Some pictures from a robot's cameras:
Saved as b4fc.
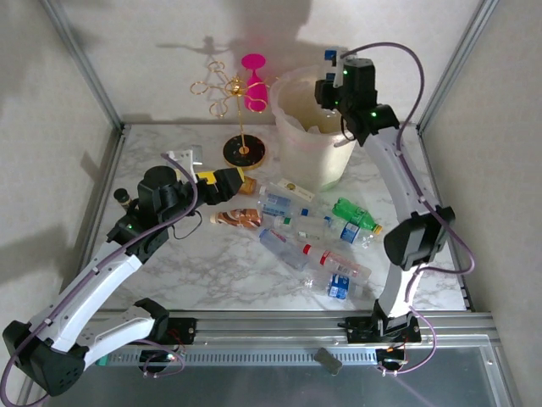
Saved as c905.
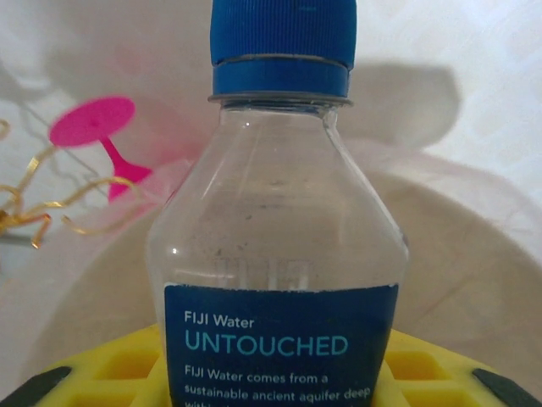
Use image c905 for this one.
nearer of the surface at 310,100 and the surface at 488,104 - The surface at 310,100
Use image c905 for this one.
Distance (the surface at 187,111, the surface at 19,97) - 195 millimeters
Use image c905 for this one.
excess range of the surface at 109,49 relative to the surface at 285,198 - 235 millimeters
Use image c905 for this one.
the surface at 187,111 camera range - 335 millimeters
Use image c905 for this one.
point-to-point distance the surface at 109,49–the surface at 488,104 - 332 millimeters
